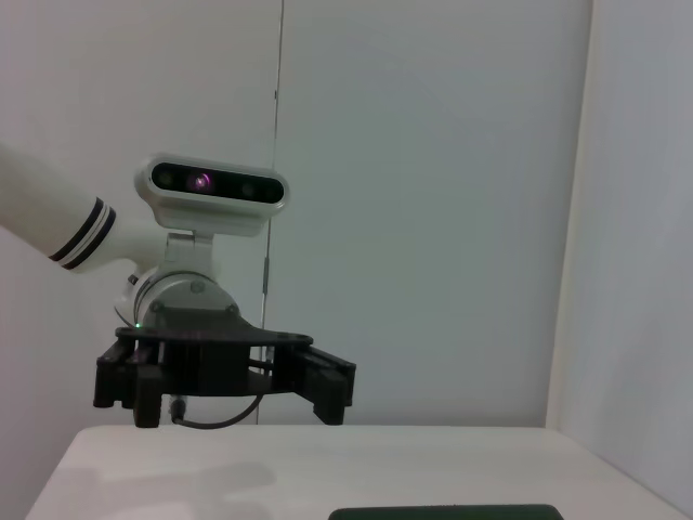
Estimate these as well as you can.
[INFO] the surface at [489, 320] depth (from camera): 80.2 centimetres.
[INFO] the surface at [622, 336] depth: 70.4 centimetres.
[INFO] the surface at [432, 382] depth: 80.2 centimetres.
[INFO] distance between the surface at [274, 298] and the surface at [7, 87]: 34.9 centimetres.
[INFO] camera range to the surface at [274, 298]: 74.8 centimetres.
